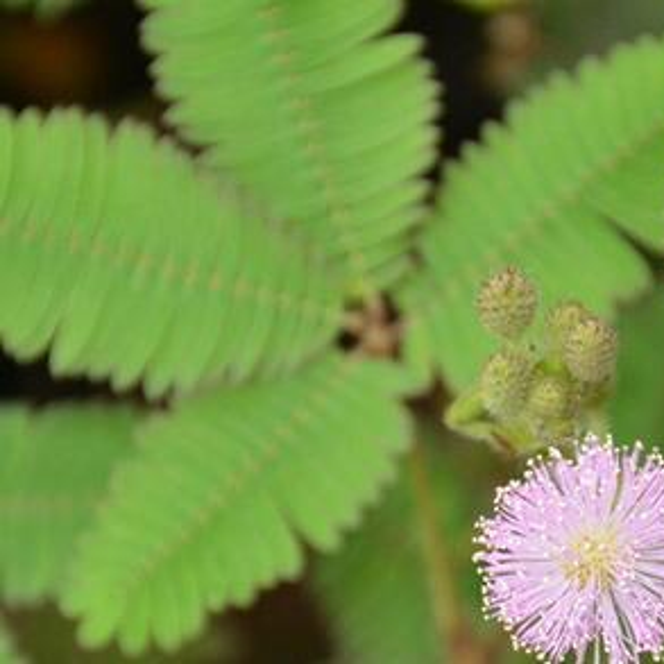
Edge to edge, the bud cluster spans 1.4 cm.
The vector from the bud cluster seen at (538,368) to the spherical flower head seen at (599,556) has a length of 1.7 cm.
